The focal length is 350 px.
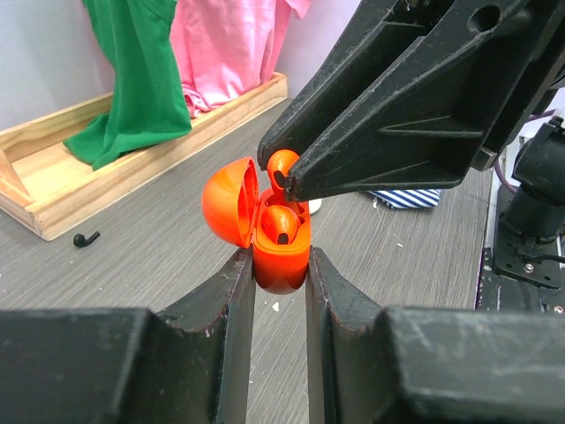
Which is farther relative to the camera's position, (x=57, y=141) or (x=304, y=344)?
(x=57, y=141)

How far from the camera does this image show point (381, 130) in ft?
0.390

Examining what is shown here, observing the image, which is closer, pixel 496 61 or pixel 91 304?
pixel 496 61

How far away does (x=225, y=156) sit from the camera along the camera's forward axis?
599mm

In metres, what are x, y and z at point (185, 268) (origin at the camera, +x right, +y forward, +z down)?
(-0.114, 0.407, 0.065)

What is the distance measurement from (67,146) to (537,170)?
0.678 meters

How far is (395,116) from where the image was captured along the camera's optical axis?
11.8 cm

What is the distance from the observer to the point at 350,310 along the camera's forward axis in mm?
79

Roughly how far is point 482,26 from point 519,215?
41.4cm

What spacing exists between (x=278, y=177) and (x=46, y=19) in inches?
26.00

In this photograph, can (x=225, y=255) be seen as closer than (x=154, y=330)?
No

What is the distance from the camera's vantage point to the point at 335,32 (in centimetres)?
71.9

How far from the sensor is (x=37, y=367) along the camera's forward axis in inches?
1.23

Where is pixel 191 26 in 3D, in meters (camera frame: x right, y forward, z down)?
(-0.184, 0.690, -0.376)

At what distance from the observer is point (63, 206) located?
0.431 meters

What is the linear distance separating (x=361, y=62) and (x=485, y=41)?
0.040m

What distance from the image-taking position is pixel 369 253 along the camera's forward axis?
43.2 centimetres

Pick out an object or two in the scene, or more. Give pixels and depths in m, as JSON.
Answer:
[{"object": "orange-red charging case", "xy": [281, 265], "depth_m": 0.116}]
